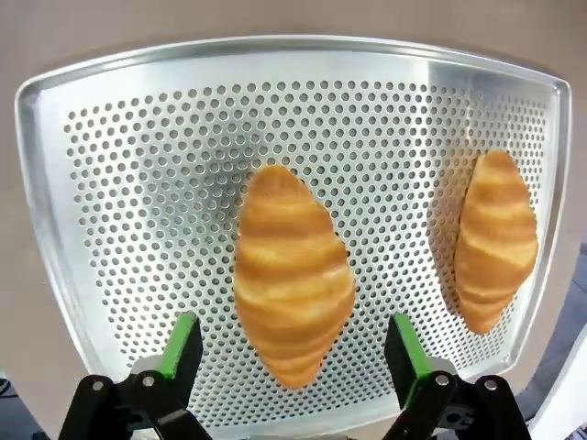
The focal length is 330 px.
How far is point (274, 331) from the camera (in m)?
0.169
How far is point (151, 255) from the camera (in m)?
0.187
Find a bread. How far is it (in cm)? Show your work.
Position in the image: (294, 281)
Opposite edges: (235, 276), (352, 276)
Size in the image = 352 - 235 = 117 px
Real size ≈ 6.2 cm
Distance from the camera = focal length · real size / size in the image = 330 · 6.2 / 117 = 17.5 cm
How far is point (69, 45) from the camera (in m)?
0.138
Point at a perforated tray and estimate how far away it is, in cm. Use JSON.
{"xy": [143, 142], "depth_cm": 16.6}
